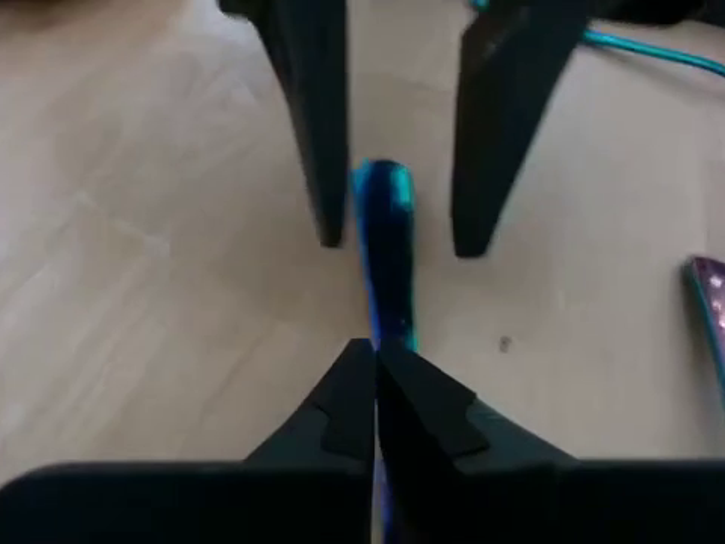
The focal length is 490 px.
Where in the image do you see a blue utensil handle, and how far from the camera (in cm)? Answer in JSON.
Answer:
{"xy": [384, 204], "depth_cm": 15.1}

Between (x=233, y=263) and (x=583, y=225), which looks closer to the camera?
(x=233, y=263)

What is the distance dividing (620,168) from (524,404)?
0.108 metres

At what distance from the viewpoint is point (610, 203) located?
17.7 cm

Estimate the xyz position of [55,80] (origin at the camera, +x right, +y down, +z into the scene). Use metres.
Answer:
(-0.121, -0.075, 0.182)

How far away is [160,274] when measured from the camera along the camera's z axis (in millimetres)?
137

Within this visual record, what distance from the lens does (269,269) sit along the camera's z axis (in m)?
0.143

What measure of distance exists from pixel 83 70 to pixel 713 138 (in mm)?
254

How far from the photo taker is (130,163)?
6.36 inches

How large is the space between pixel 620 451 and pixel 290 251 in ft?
0.332

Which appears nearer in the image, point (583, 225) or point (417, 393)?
point (417, 393)

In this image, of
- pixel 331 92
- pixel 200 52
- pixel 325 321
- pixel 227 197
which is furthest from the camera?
pixel 200 52

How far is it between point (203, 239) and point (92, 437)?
0.063 metres

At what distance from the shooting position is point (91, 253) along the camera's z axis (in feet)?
0.455

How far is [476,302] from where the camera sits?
0.145 meters

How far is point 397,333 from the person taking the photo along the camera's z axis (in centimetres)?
13.3

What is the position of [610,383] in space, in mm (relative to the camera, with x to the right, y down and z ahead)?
(66, 30, 135)

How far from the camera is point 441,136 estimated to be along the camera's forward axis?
0.616 feet
